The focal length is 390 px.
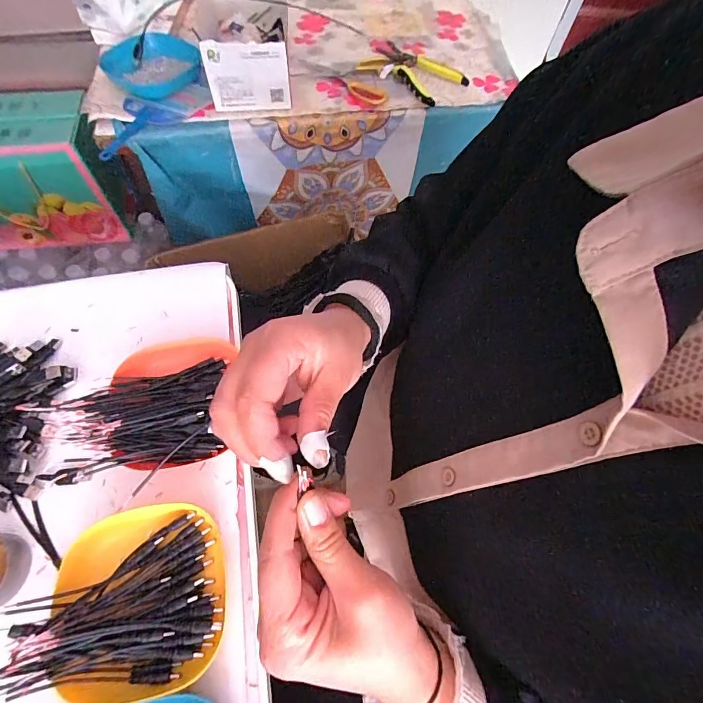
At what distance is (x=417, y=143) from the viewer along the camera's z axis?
70.1cm

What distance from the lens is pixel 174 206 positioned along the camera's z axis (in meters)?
0.72

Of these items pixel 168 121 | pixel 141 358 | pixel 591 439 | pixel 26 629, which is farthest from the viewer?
pixel 168 121

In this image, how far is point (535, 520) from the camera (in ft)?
0.94

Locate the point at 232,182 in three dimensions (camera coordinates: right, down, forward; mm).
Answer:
(-214, -301, 697)

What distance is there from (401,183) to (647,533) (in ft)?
2.29

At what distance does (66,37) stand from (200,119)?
0.31m

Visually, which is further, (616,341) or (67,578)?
(67,578)

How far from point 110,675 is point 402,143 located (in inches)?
31.03

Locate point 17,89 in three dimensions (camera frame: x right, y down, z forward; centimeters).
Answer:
(-62.4, -49.0, 73.0)

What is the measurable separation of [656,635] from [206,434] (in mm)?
360

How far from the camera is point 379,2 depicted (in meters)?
0.79

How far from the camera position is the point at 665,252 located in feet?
0.49

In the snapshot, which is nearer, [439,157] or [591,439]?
[591,439]

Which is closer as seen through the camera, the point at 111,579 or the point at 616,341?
the point at 616,341

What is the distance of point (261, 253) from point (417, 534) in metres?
0.71

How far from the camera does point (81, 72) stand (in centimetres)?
71.7

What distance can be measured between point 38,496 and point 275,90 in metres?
0.62

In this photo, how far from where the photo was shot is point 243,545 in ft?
1.20

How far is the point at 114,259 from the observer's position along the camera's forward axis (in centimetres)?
84.0

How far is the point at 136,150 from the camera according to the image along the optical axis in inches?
23.98

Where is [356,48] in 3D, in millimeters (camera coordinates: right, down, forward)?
(9, -549, 706)

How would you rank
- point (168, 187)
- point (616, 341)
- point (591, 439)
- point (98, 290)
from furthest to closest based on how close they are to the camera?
point (168, 187) > point (98, 290) > point (591, 439) > point (616, 341)
